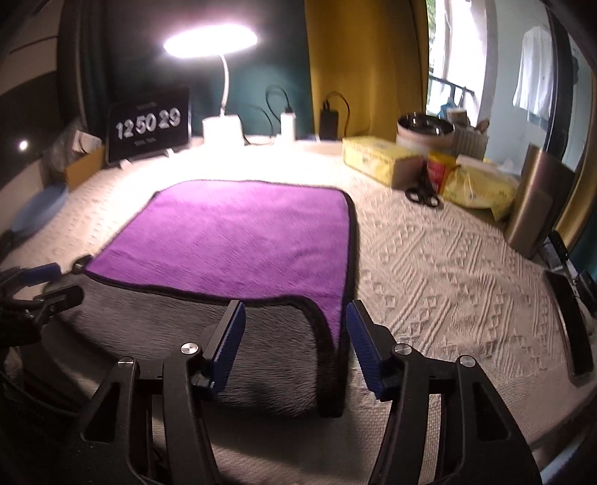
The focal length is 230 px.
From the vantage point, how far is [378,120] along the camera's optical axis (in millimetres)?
438

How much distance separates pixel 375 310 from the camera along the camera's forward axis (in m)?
0.173

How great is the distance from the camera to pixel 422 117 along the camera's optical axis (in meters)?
0.370

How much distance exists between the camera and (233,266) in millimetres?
205

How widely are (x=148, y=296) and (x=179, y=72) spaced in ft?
1.901

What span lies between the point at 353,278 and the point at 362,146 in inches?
10.11

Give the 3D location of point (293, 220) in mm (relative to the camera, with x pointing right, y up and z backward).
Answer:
(-4, 27, -261)

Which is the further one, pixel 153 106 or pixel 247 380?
pixel 153 106

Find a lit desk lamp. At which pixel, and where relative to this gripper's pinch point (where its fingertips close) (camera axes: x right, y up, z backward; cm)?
(220, 123), offset (-17.2, 30.7, -32.0)

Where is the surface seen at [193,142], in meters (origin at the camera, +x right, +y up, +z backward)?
(-0.269, 0.266, -0.521)

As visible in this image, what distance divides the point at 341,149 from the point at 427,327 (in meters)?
0.392

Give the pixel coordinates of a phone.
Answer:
(571,321)

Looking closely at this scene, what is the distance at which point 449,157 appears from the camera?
307 mm

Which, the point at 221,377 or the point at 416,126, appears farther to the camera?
the point at 416,126

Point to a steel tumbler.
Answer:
(534, 209)

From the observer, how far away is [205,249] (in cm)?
22.1

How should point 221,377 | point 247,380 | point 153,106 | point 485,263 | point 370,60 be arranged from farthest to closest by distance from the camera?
point 153,106, point 370,60, point 485,263, point 247,380, point 221,377

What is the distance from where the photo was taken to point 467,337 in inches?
5.55

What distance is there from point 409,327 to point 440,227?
16.6 centimetres

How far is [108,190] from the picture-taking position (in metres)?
0.348
